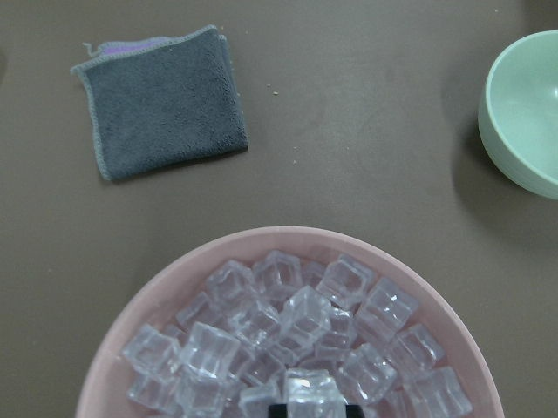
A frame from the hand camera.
Taking the ice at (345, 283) as reference, the green bowl at (518, 109) appears on the right side in the photo.
Vertical direction of the green bowl at (518, 109) from the ice in the frame: up
Relative to the ice, the green bowl at (518, 109) in camera depth is farther.
